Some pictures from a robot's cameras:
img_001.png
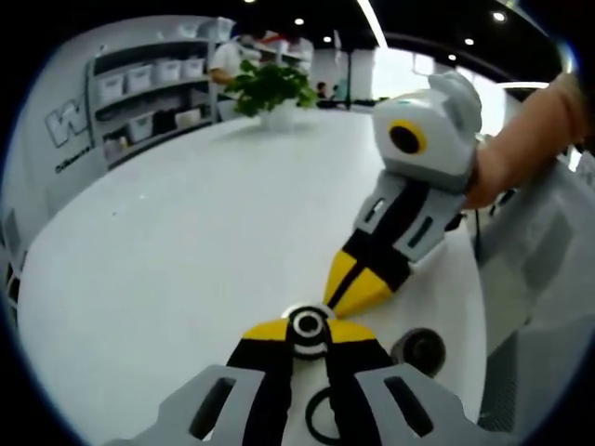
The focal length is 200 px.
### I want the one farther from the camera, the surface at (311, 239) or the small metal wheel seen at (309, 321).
the surface at (311, 239)

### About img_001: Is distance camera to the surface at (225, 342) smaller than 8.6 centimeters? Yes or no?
no

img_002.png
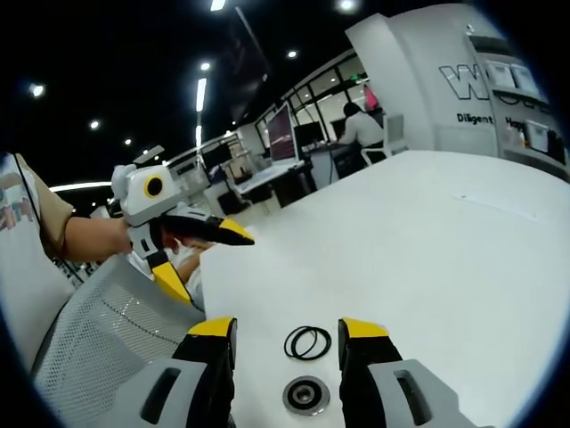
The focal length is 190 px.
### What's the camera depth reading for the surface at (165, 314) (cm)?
22.5 centimeters

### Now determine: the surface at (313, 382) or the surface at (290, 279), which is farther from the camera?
the surface at (290, 279)

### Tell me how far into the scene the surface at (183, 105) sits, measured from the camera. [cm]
249.0 centimeters

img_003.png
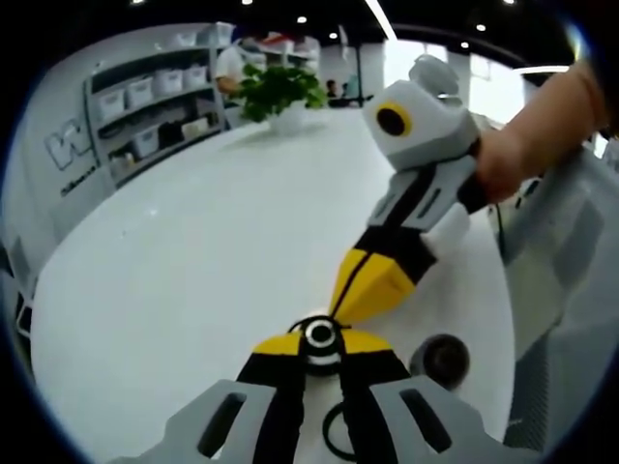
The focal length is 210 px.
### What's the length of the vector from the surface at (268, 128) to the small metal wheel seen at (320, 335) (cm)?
98.8 centimeters

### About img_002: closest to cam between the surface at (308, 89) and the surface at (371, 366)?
the surface at (371, 366)

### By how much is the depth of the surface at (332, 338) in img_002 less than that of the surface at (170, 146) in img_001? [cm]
47.9 centimeters

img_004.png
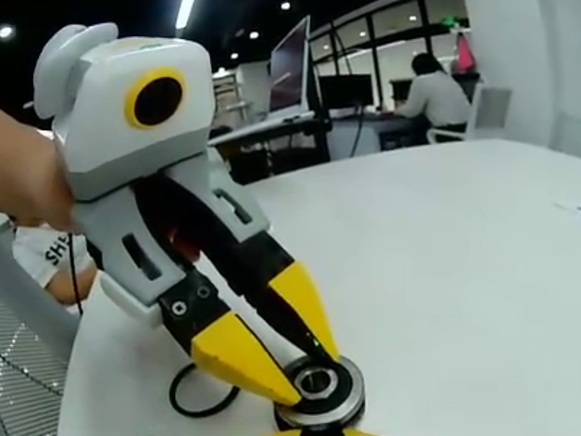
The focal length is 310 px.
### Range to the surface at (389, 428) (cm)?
10.6 centimeters

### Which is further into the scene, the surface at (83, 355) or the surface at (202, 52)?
the surface at (83, 355)

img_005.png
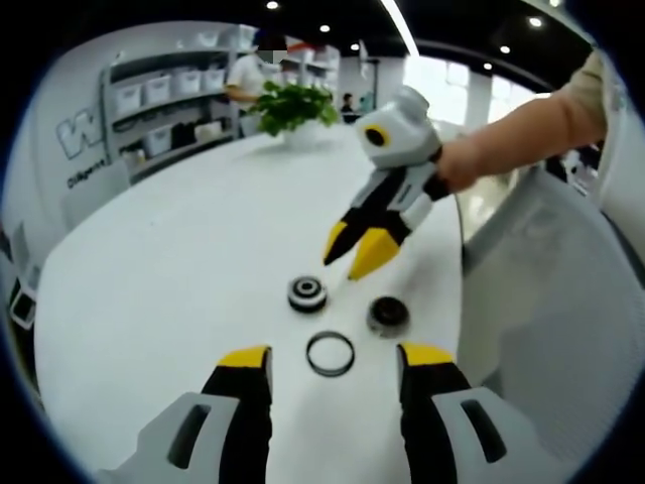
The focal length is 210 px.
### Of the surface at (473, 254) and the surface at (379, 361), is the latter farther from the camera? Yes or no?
no

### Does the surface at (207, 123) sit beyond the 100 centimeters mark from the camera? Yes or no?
yes

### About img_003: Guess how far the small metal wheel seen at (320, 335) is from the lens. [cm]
12.2 centimeters

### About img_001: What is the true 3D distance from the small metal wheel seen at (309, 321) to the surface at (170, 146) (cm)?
90.1 centimeters

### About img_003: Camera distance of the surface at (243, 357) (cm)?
12.8 centimeters

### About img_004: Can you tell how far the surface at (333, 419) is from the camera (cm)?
10.1 centimeters

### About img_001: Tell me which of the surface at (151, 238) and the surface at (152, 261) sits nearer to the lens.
the surface at (152, 261)

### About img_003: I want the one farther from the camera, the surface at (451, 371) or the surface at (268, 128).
the surface at (268, 128)

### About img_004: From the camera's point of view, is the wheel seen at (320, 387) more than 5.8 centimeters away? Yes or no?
yes

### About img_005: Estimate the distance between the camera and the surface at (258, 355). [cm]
9.3 centimeters

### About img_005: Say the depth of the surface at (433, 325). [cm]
20.4 centimeters

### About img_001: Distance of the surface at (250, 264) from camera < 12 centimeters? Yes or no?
no

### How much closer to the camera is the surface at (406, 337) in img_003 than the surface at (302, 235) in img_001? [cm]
9.1 centimeters

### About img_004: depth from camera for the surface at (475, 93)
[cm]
139.0 centimeters

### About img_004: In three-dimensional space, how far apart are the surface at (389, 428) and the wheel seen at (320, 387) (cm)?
3.7 centimeters

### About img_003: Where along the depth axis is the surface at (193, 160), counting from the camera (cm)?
58.7 centimeters

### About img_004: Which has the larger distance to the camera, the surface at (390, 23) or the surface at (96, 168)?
the surface at (390, 23)

